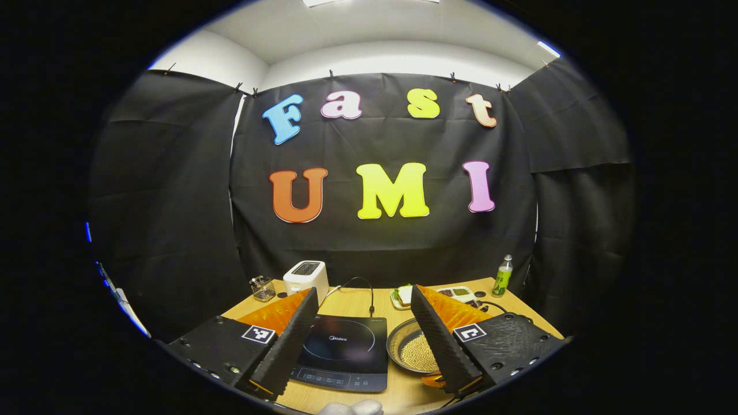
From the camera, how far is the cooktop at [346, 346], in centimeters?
33.8 centimeters
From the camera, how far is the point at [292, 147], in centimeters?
85.0 centimeters
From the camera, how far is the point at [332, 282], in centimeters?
83.3 centimeters
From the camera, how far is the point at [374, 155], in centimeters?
83.8 centimeters
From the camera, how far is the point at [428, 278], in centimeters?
81.4 centimeters
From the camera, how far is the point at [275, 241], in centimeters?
84.4 centimeters
